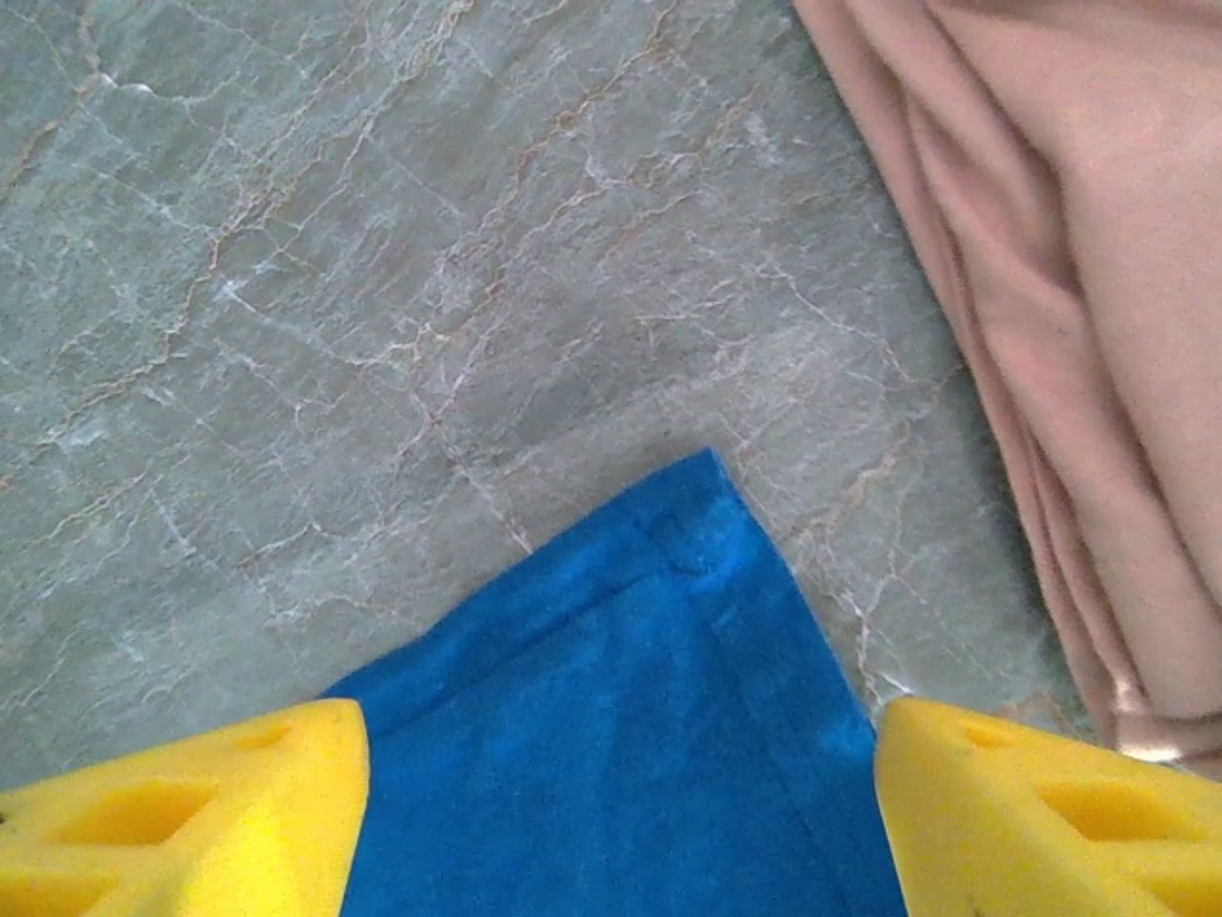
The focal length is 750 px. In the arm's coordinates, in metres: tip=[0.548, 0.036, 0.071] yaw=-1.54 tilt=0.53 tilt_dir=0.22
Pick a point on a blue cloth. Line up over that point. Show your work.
Blue cloth: pixel (631, 730)
Where the gripper would land: (647, 659)
Offset right in the picture ≈ -0.003 m
Offset up in the picture ≈ -0.013 m
Picture right, in the arm's axes = (cos(yaw), sin(yaw)) = (cos(-1.54), sin(-1.54)) = (0.031, -1.000)
Picture up, in the arm's axes = (-sin(yaw), cos(yaw)) = (1.000, 0.031)
Move = offset right · picture right + offset up · picture up = -0.003 · (0.031, -1.000) + (-0.013) · (1.000, 0.031) = (-0.013, 0.003) m
Goal = tip + move = (0.548, 0.036) + (-0.013, 0.003) = (0.535, 0.039) m
Length of the move = √((-0.013)² + 0.003²) = 0.013 m
Lined up already (within 0.02 m)? 0.013 < 0.02, so yes
